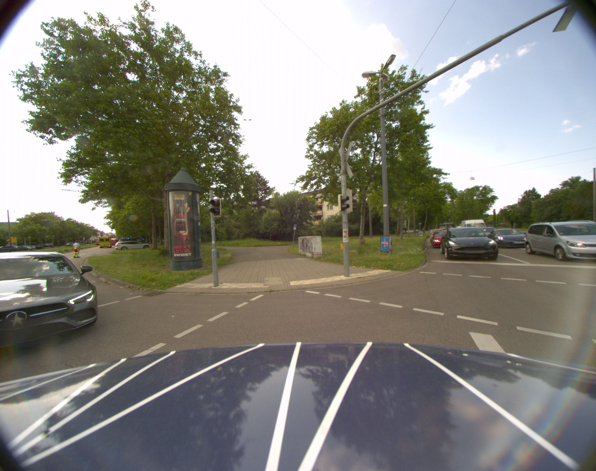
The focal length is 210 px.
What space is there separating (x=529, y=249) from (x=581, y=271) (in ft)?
14.3

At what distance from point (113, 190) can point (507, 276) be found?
24904 mm

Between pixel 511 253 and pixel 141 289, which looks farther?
pixel 511 253

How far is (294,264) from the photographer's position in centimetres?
1212

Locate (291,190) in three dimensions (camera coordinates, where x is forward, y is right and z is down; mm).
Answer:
(36210, -1314, -8146)

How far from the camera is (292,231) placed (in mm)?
33450

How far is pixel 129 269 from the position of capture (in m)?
11.6

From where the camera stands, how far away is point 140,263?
1363 centimetres

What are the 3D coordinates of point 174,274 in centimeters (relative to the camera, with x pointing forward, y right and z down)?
(1008, -600, 177)

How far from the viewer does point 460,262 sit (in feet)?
33.7

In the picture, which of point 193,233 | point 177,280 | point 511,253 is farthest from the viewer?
point 511,253

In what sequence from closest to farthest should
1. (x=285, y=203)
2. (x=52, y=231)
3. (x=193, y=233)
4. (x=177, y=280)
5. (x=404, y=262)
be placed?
(x=177, y=280), (x=404, y=262), (x=193, y=233), (x=285, y=203), (x=52, y=231)

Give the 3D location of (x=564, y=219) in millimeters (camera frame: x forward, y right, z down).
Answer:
(45555, 57832, -4010)

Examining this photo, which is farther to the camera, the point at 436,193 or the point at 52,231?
the point at 52,231

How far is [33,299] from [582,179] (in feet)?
248

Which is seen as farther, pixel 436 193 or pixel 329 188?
pixel 436 193

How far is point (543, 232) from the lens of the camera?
32.2 ft

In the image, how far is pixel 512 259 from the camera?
10362 mm

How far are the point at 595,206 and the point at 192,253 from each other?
65.3m

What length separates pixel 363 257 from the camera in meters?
12.5

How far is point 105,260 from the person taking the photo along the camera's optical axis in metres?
16.1

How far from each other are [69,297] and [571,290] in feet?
36.5

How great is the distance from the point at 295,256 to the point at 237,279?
816 centimetres
